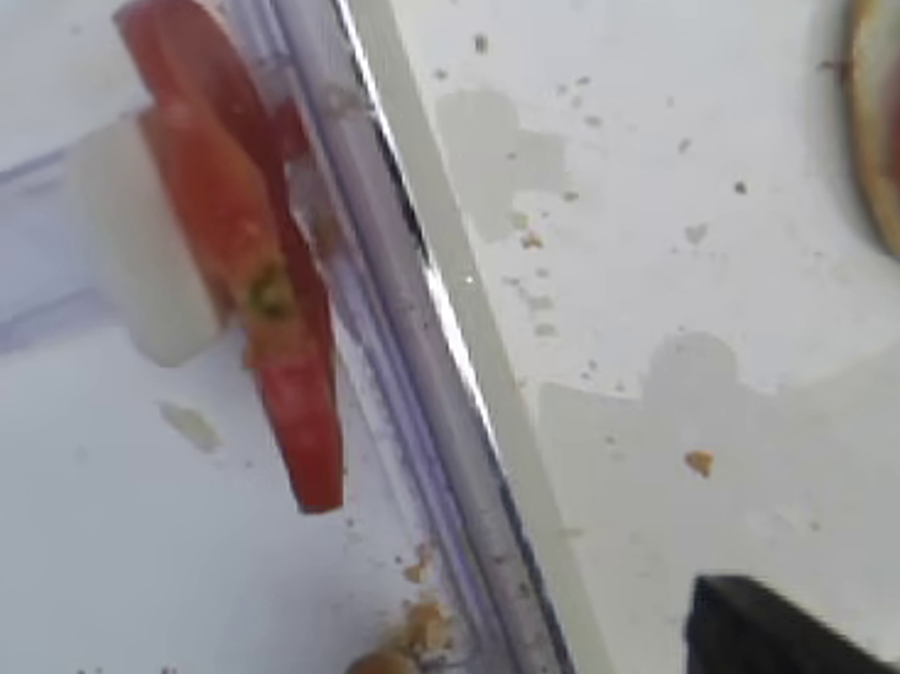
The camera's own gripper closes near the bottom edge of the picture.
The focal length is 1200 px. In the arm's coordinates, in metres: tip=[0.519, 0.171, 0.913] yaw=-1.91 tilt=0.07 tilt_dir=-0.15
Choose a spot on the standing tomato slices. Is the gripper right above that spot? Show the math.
Standing tomato slices: pixel (241, 226)
Where the gripper would land: (326, 410)
Error right in the image ≈ -0.013 m
Error up in the image ≈ 0.030 m
Image right, in the arm's axes = (cos(yaw), sin(yaw)) = (cos(-1.91), sin(-1.91)) = (-0.333, -0.943)
Image up, in the arm's axes = (-sin(yaw), cos(yaw)) = (0.943, -0.333)
Move = error right * image right + error up * image up = -0.013 * (-0.333, -0.943) + 0.030 * (0.943, -0.333) = (0.033, 0.002) m
New position = tip + move = (0.519, 0.171) + (0.033, 0.002) = (0.552, 0.173) m
Length of the move = sqrt(0.033^2 + 0.002^2) = 0.033 m
Lined up (within 0.02 m)? 0.033 >= 0.02, so no
